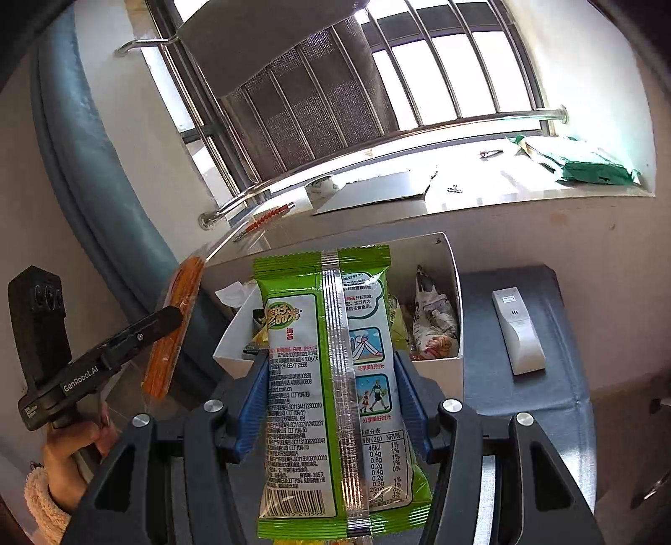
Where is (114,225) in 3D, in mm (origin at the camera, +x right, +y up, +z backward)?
(-554, 166, -474)

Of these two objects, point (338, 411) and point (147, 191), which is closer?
point (338, 411)

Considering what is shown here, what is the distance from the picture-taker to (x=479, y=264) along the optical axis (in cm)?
38.8

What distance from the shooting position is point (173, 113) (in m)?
0.698

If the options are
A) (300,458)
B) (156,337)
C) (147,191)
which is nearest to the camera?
(300,458)

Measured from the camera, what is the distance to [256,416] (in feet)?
0.272

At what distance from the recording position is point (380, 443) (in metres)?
0.089

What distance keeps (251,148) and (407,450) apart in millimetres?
1040

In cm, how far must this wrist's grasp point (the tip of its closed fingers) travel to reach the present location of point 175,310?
12.7

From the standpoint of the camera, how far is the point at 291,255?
5.67 inches

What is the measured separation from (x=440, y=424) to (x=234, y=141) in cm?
109.4

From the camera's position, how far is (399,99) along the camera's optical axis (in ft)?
1.983

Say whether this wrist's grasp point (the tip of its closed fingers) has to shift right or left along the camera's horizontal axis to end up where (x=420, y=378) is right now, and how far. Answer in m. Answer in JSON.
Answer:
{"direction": "right", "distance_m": 0.034}

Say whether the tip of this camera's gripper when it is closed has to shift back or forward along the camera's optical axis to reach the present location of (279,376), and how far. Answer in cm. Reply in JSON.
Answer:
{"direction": "back", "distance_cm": 2.6}

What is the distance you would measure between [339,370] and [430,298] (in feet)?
0.780

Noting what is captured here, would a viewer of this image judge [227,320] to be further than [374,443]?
Yes

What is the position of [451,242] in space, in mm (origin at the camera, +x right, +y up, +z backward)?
(197, 77, -385)

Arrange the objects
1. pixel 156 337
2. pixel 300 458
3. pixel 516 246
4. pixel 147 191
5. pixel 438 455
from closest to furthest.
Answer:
pixel 438 455
pixel 300 458
pixel 156 337
pixel 516 246
pixel 147 191

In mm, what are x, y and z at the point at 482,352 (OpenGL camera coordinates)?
(193, -80, -281)

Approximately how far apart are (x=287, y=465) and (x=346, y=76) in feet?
2.880

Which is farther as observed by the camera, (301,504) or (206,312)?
(206,312)

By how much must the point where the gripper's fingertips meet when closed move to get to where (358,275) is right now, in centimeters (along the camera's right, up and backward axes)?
(1.4, 4.4, -0.5)

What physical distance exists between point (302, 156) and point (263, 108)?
0.784 ft

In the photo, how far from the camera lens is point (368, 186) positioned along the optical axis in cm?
60.7

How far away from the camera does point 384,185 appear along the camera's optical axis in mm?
569

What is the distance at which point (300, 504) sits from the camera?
0.249 ft

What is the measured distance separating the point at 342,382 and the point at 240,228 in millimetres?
861
